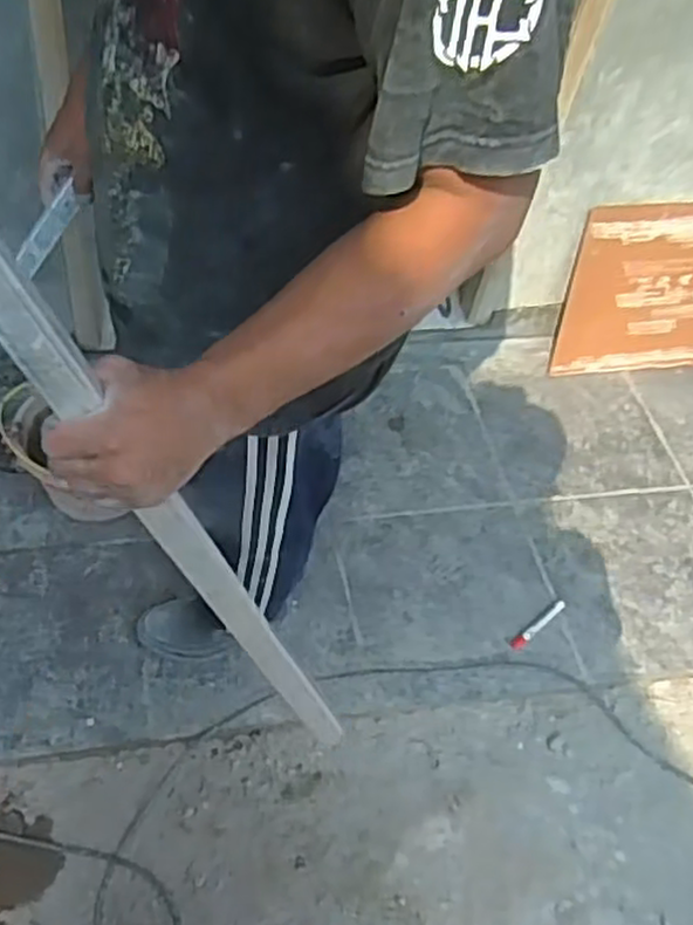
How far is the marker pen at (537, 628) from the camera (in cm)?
155.6
